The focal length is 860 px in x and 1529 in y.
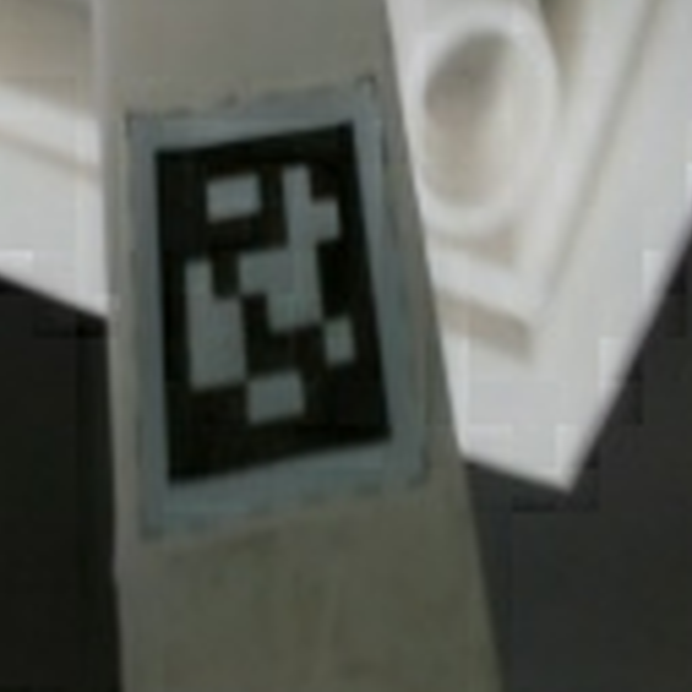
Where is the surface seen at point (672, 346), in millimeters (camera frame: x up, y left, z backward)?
(0, -88, -244)

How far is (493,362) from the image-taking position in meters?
0.206

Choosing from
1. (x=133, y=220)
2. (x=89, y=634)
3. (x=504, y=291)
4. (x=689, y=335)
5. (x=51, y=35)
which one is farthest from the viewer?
(x=89, y=634)

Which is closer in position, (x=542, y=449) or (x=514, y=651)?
(x=542, y=449)

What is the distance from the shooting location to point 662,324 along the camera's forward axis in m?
0.241

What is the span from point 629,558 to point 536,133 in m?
0.124

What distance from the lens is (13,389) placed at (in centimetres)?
23.3

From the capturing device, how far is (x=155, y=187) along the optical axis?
8.3cm

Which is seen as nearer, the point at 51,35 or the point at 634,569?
the point at 51,35

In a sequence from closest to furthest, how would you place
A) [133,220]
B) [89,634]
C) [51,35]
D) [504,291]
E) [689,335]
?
[133,220]
[51,35]
[504,291]
[689,335]
[89,634]

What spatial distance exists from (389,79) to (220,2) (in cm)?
1.8

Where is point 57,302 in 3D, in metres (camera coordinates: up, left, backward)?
(0.007, 0.077, -0.223)

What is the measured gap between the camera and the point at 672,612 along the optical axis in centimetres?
28.6

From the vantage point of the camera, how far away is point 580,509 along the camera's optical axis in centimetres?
26.6

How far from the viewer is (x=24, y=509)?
251 millimetres

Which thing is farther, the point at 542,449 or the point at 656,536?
the point at 656,536

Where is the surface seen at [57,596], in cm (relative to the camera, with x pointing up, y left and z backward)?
(-4.5, 9.1, -26.6)

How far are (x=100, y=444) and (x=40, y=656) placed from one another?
0.061 metres

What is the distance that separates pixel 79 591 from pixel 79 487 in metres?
0.027

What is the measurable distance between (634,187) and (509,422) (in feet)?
0.144

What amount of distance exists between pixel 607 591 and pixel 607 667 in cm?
2.2

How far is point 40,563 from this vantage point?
261 millimetres

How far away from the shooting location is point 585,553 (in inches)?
10.75
